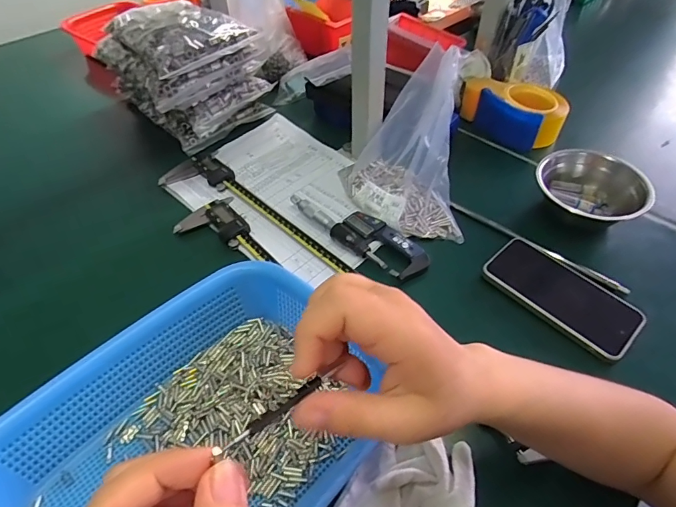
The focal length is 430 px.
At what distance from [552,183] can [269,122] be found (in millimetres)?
413

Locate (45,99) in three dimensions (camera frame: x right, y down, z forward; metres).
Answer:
(-0.539, -0.284, 0.826)

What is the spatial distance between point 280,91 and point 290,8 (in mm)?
186

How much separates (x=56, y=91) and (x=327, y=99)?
1.780ft

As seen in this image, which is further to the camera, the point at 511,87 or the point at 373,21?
the point at 511,87

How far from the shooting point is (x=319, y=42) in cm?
76.8

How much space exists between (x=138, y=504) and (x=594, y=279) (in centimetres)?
45.8

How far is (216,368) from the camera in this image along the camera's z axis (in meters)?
0.41

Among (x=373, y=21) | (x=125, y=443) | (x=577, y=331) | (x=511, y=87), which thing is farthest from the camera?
(x=511, y=87)

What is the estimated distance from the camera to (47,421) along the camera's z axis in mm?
347

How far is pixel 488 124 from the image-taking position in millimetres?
645

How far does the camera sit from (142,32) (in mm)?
583

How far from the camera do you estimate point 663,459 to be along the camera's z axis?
10.58 inches

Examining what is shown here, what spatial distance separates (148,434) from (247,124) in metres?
0.45

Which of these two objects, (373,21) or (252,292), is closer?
(252,292)

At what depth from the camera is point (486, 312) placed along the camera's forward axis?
461mm

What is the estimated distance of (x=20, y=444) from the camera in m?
0.33

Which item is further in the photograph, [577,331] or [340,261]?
[340,261]

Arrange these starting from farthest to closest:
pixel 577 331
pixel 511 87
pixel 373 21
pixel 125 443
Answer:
pixel 511 87
pixel 373 21
pixel 577 331
pixel 125 443

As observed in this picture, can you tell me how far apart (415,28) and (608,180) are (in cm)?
43.6

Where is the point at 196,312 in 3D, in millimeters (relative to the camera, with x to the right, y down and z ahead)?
(-132, 55, 413)

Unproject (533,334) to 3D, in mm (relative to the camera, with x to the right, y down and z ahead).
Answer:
(201, 83, 438)

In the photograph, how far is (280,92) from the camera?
696 mm
